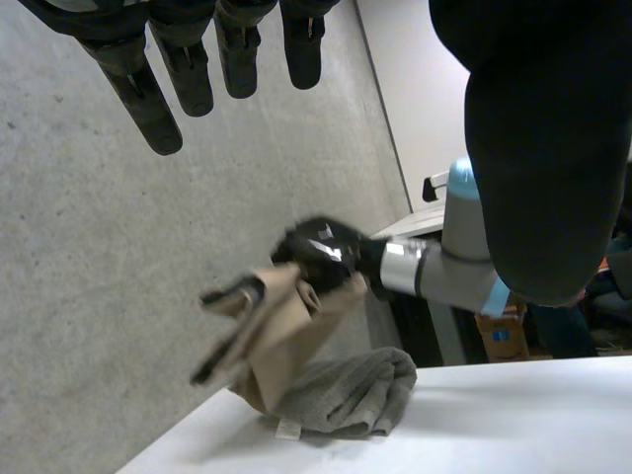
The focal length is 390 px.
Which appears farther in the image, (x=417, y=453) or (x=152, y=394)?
(x=152, y=394)

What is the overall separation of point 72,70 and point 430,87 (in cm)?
215.3

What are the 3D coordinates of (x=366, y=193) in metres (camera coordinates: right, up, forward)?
(0.259, 0.246, 2.016)

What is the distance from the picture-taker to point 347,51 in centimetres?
225.7

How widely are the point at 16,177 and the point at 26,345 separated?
0.26 meters

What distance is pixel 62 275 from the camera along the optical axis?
2.101ft

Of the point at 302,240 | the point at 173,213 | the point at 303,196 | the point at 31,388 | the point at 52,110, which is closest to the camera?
the point at 302,240

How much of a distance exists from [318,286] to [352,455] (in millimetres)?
232

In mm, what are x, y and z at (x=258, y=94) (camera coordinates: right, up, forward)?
(-198, 493, 1304)

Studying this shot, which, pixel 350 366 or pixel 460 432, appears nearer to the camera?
pixel 460 432

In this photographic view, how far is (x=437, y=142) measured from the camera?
8.150ft

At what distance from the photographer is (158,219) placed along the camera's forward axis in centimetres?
83.6

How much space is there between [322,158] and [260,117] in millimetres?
411

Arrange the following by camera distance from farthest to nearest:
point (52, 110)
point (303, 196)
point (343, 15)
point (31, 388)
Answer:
point (343, 15) → point (303, 196) → point (52, 110) → point (31, 388)

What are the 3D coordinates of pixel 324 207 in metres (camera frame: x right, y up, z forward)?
(0.030, 0.130, 1.552)

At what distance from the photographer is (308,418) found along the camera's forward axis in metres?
0.54

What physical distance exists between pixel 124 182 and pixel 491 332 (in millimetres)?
1659

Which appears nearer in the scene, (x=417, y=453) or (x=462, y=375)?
(x=417, y=453)

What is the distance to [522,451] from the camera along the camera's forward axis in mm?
422

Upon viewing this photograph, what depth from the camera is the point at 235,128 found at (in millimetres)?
1152

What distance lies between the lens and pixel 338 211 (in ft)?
5.45

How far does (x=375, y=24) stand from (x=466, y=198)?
2500 millimetres

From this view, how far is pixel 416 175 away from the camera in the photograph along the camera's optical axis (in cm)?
258.5
